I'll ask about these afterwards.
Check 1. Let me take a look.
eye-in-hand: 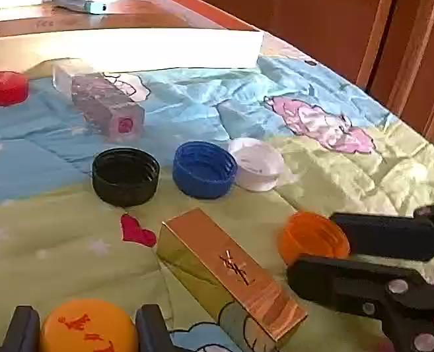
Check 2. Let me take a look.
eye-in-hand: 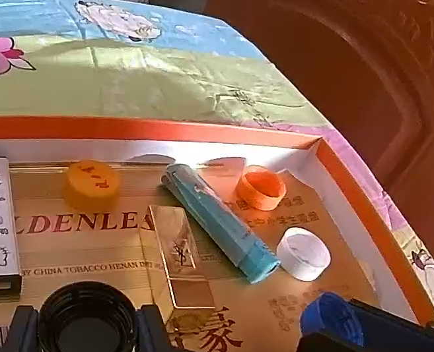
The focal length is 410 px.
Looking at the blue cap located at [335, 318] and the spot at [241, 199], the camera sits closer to the blue cap located at [335, 318].
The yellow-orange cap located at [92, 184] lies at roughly 19 cm from the camera.
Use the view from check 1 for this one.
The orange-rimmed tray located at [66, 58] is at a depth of 25 cm.
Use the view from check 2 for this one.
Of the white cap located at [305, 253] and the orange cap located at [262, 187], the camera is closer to the white cap.
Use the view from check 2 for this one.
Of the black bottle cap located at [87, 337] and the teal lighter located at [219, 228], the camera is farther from the teal lighter.
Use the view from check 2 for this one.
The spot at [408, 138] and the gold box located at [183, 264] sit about 54 cm from each other.
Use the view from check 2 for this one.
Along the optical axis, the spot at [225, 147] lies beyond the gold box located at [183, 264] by 9 cm.
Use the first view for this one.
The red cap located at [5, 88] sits 21 cm from the camera.
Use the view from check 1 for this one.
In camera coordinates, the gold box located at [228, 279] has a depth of 13 cm.
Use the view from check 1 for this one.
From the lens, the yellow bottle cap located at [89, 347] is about 10 cm away.
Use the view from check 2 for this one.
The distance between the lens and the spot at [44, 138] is 19 cm.
